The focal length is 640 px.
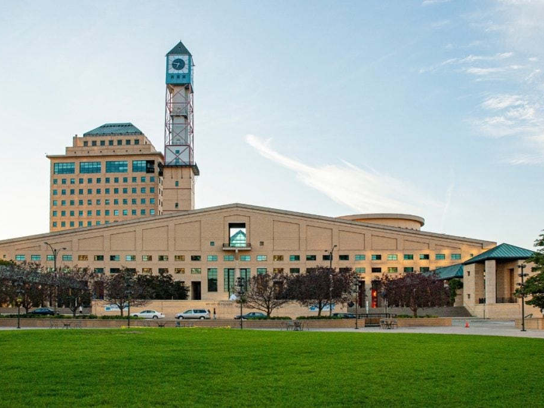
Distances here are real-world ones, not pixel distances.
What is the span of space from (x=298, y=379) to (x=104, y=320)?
34.1 meters

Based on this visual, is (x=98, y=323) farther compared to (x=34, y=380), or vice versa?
(x=98, y=323)

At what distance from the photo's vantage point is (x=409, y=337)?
32.9 metres

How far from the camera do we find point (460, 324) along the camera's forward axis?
5998 centimetres

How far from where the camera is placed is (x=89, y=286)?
7810cm

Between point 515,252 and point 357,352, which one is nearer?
point 357,352

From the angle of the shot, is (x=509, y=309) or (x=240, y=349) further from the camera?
(x=509, y=309)

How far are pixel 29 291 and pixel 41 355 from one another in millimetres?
43854

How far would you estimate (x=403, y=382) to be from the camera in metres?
18.2

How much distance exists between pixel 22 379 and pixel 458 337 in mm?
23565

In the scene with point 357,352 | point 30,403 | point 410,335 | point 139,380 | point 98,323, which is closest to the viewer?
point 30,403

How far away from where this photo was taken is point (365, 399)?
16.2 meters

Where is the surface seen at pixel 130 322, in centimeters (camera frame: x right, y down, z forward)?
(-1094, 919, 4931)

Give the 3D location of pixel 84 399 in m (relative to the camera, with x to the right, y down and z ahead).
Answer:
(-4.53, 4.73, 15.38)

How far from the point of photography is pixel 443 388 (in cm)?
1754

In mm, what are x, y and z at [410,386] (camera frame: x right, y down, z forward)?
(3816, 5021, 17728)

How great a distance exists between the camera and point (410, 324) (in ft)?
174

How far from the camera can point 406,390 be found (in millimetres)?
17287

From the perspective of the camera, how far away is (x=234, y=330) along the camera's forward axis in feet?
130

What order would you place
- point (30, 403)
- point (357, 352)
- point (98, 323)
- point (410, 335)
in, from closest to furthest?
point (30, 403) < point (357, 352) < point (410, 335) < point (98, 323)

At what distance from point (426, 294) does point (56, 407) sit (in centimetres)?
5818

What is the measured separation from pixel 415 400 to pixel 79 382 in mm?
8861

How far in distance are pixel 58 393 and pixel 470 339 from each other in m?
22.9
